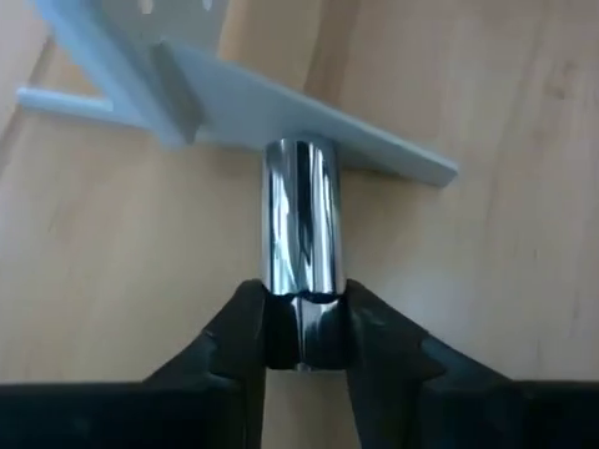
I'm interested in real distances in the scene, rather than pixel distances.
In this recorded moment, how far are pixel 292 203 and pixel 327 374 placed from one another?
1.67 inches

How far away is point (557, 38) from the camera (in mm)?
122

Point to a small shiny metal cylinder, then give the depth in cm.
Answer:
(301, 231), 9.5 cm

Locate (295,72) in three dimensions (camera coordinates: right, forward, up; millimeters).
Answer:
(-2, 118, 44)

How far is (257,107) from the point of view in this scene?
0.095 m

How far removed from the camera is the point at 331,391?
9.8cm

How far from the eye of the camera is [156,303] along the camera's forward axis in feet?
0.331

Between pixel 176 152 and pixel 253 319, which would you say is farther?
pixel 176 152

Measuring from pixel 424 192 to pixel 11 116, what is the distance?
122 mm

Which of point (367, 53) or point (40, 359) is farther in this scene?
point (367, 53)

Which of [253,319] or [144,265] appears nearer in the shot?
[253,319]

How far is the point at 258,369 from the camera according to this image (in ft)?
0.263

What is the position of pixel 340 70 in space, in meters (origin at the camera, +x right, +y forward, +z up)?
(0.011, 0.119, 0.045)

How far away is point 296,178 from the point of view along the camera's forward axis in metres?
0.098

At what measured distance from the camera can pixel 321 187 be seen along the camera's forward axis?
0.324ft

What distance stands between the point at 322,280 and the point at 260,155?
0.041 m

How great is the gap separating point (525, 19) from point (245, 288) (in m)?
0.113

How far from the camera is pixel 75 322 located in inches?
3.92
